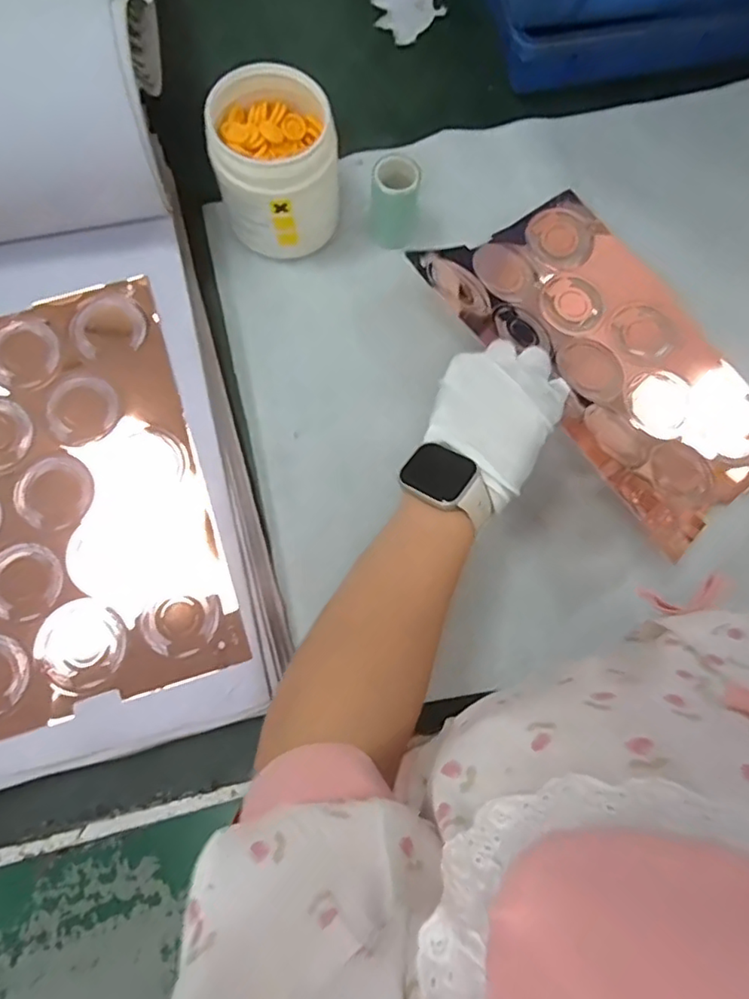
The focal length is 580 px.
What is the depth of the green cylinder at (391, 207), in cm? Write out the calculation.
Edges: (399, 154), (387, 248)
Actual span ≈ 7.8 cm
Span in pixels = √((399 − 387)² + (248 − 154)²) = 95 px
Distance = focal length × actual span / span in pixels = 580 × 7.8 / 95 = 47.6 cm
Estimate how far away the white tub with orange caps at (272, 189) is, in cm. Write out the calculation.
Edges: (261, 62), (287, 260)
Actual span ≈ 15.9 cm
Span in pixels = √((287 − 261)² + (260 − 62)²) = 200 px
Distance = focal length × actual span / span in pixels = 580 × 15.9 / 200 = 46.1 cm
